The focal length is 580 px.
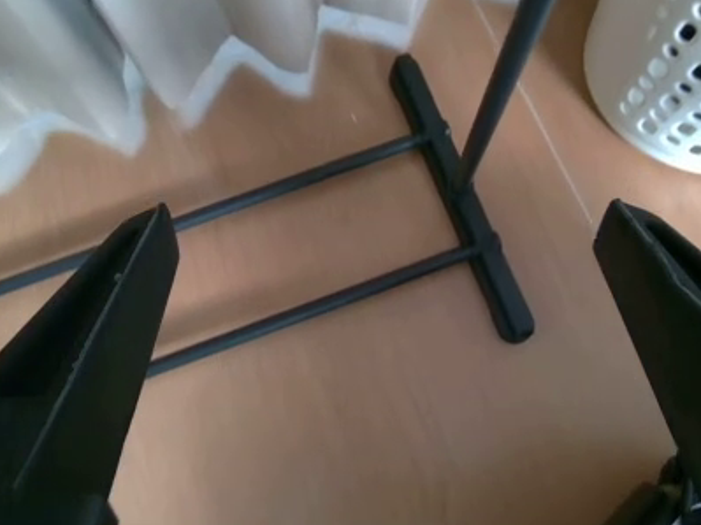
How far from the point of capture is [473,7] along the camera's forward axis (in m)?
0.840

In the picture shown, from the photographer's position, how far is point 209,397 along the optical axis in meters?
0.702

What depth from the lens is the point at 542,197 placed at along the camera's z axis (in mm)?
755

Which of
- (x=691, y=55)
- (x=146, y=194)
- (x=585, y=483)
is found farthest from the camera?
(x=146, y=194)

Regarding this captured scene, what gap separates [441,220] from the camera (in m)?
0.751

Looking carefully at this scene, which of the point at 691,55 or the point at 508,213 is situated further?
the point at 508,213

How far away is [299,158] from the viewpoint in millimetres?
783

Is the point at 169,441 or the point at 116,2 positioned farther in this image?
the point at 169,441

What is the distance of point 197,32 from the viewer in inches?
28.06

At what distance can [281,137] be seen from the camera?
0.793 metres

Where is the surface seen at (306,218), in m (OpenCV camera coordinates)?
(-0.057, -0.059, 0.757)

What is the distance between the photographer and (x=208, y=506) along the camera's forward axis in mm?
669

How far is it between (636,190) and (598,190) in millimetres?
50

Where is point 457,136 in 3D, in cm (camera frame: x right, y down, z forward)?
(14.6, -17.3, 78.1)

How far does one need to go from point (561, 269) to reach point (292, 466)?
0.408 metres

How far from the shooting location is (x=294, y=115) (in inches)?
31.56

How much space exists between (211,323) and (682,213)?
0.621m

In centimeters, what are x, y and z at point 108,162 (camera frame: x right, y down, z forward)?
(-33.5, -13.9, 79.0)

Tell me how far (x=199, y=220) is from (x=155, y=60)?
0.200m

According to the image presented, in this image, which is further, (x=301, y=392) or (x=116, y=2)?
(x=301, y=392)

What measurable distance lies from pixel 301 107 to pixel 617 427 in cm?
57.5

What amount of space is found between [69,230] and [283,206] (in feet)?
0.946

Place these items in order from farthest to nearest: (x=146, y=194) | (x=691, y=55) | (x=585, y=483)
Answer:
1. (x=146, y=194)
2. (x=585, y=483)
3. (x=691, y=55)
